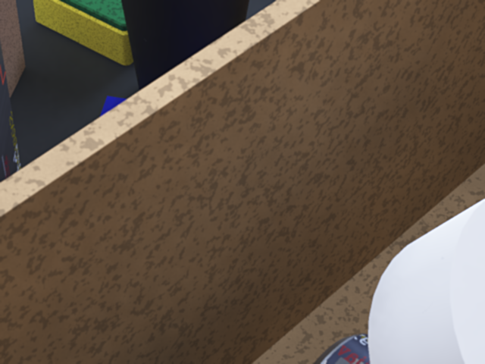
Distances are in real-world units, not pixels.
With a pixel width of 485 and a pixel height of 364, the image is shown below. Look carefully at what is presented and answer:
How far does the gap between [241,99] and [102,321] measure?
9.7 centimetres

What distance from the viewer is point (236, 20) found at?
628 mm

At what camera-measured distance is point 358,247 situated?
59.6 centimetres

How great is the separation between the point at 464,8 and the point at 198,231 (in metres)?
0.163

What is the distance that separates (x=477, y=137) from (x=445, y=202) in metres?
0.040

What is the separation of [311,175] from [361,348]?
78mm

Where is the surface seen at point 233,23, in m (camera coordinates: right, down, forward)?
(-0.005, -0.083, 0.626)

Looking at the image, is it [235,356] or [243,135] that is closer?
[243,135]

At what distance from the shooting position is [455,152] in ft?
2.040

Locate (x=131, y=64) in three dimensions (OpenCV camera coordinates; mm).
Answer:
(-67, -71, 715)

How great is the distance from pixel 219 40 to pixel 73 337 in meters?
0.120

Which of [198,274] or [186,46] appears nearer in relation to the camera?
[198,274]

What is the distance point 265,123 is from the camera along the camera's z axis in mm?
448

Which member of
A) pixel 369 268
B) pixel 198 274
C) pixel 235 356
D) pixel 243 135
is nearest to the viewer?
pixel 243 135

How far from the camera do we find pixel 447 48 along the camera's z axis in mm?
535

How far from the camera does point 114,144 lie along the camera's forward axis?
0.380 meters

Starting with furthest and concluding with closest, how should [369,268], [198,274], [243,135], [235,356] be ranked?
[369,268], [235,356], [198,274], [243,135]

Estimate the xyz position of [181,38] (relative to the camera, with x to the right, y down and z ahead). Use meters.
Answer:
(-0.032, -0.075, 0.620)

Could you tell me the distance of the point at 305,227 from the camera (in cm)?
53.2

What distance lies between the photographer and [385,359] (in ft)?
1.318

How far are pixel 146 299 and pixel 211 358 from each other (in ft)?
0.295

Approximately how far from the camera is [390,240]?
2.053 feet
